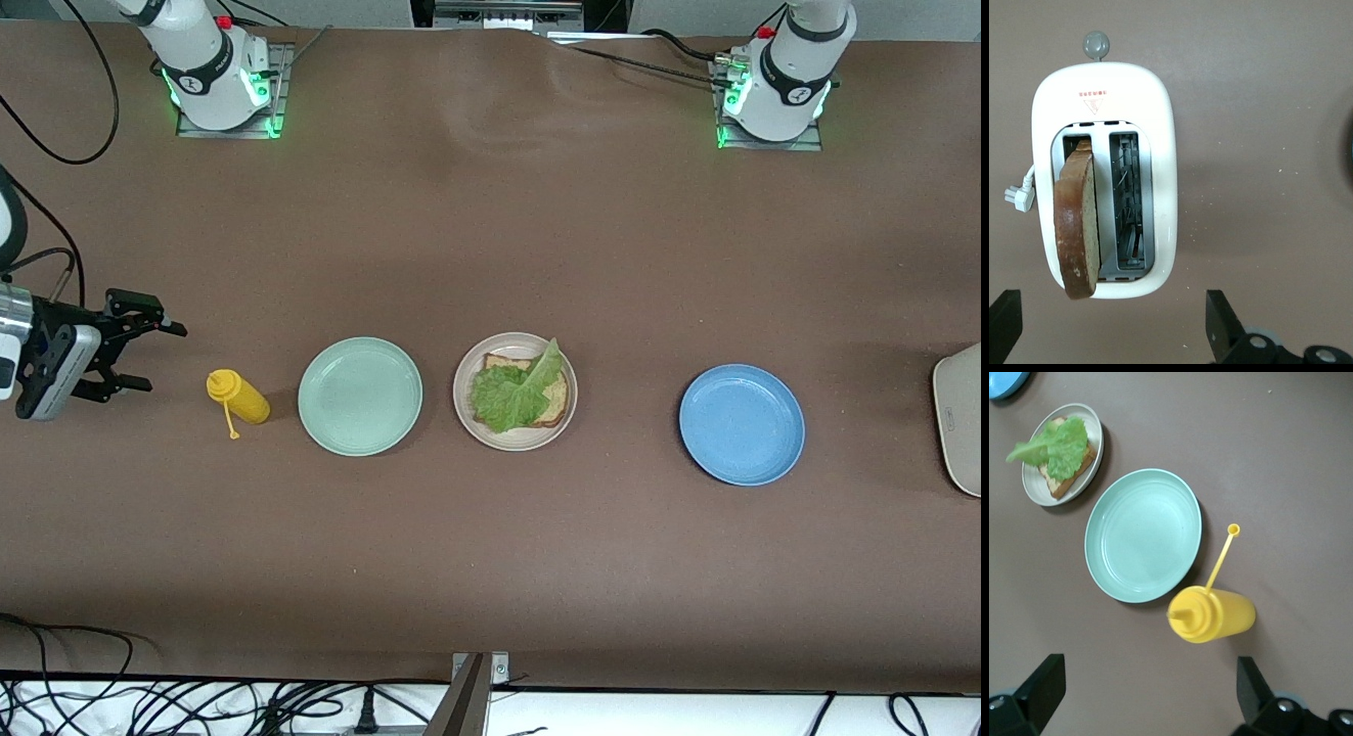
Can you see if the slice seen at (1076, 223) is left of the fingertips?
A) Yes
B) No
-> A)
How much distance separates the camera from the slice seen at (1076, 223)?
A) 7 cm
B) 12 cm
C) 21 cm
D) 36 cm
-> C)
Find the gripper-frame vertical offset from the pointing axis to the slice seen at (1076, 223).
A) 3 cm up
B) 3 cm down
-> A)
